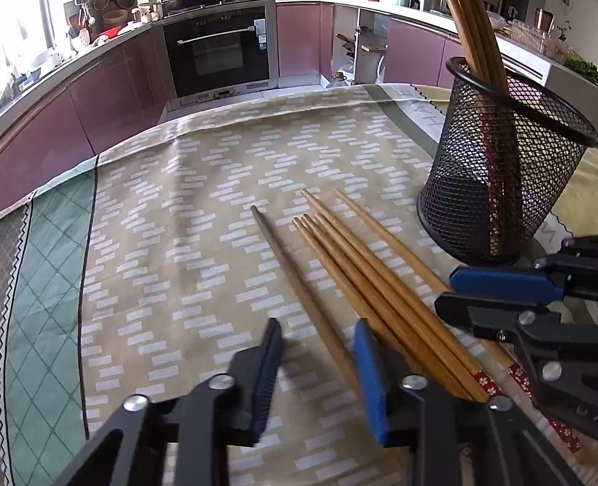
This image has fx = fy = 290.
depth of the oven at column 221, row 48 relative to the tablecloth at column 174, row 233, how much more -> 1583mm
Estimate the distance between the camera and the dark chopstick at column 287, row 270. -> 148mm
How do point column 234, row 19 and point column 355, row 328 compare, which is closer to the camera? -> point column 355, row 328
how far point column 234, row 19 from the oven at column 221, row 48 -> 255mm
I want to know how far the tablecloth at column 174, row 233 is from the dark chopstick at column 287, row 270. -> 76mm
